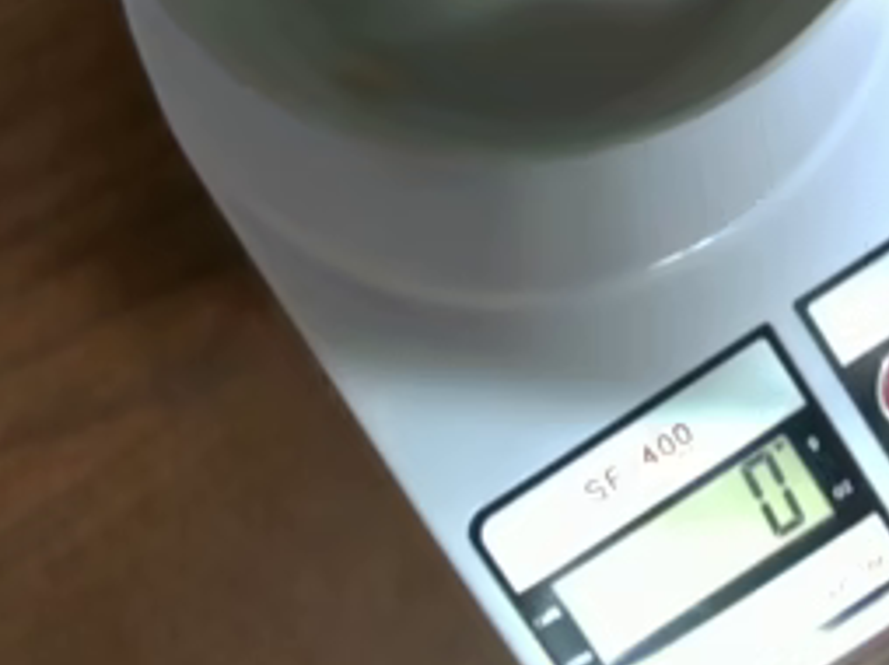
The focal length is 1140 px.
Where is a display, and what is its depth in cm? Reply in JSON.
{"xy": [754, 509], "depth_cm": 21.2}
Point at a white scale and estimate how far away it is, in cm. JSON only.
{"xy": [736, 379], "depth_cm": 21.0}
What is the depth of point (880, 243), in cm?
20.9
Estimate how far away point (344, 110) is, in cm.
15.8
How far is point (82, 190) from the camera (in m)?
0.238
